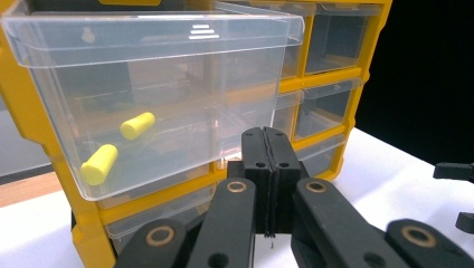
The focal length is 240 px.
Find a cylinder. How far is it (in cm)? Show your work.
Location: (136, 124)
Edge pixels: (122, 133), (155, 117)
Size in pixels = √((155 − 122)² + (133 − 117)²) = 37 px
Physical size ≈ 1.6 cm
Distance = focal length × physical size ÷ size in pixels = 240 × 1.6 ÷ 37 = 10.4 cm
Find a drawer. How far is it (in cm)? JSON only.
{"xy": [168, 84], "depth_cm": 10.7}
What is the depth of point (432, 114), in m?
1.058
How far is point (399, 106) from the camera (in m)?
1.166
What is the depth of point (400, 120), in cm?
117.2
